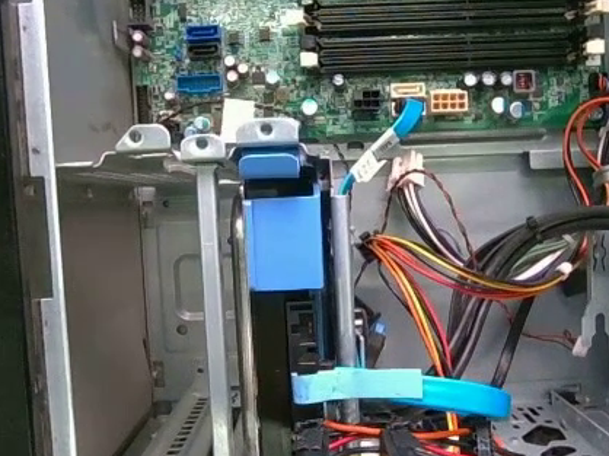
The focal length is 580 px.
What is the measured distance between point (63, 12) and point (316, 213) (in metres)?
0.14

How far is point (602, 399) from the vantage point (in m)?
0.31

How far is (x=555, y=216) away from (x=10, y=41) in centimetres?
22.0

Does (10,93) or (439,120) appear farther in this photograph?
(439,120)

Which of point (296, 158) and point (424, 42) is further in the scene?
point (424, 42)

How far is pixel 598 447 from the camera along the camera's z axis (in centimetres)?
25.3

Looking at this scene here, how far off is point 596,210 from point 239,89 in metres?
0.18

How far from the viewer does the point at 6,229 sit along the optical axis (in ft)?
0.48

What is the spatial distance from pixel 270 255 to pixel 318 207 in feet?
0.06

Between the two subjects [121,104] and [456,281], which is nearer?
[456,281]

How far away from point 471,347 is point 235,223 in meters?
0.14

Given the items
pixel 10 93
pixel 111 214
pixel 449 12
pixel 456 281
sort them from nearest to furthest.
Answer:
1. pixel 10 93
2. pixel 456 281
3. pixel 111 214
4. pixel 449 12

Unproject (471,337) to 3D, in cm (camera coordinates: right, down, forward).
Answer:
(7.6, 5.0, 25.8)

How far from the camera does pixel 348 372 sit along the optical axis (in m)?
0.16

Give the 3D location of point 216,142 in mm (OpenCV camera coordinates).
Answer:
(-24, -24, 160)

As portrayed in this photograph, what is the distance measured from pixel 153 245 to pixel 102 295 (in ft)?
0.24

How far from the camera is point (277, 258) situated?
0.536 ft

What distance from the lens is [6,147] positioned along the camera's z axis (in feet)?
0.48

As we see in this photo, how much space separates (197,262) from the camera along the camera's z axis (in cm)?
32.2

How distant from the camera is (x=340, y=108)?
0.989 ft

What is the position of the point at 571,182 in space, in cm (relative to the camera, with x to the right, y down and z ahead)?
(13.8, -2.3, 29.3)

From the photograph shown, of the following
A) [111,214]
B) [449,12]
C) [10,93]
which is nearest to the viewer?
[10,93]

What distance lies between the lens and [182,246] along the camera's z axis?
321 mm
